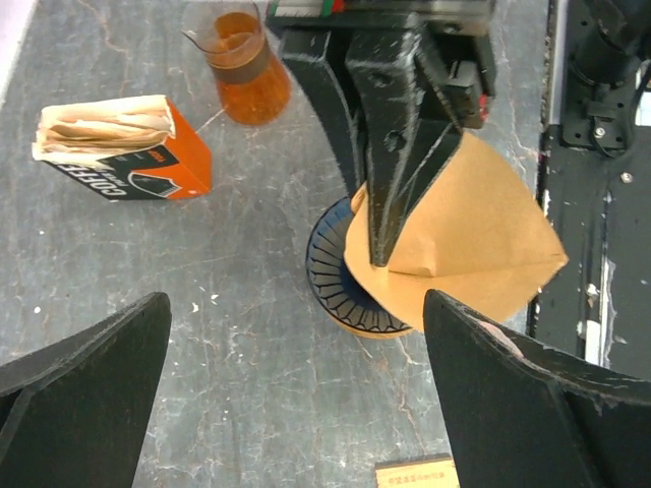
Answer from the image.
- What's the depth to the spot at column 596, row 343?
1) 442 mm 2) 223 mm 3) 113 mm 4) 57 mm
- 1) 442 mm
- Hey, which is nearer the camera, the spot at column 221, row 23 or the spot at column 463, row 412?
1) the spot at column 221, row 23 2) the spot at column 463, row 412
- 2) the spot at column 463, row 412
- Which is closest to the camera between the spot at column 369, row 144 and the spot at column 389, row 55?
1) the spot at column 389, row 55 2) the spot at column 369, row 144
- 1) the spot at column 389, row 55
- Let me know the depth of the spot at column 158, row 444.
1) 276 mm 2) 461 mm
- 2) 461 mm
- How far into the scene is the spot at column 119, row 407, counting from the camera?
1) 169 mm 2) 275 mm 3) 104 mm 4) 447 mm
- 3) 104 mm
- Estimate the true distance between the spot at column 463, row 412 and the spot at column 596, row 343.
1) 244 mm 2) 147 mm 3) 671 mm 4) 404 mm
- 4) 404 mm
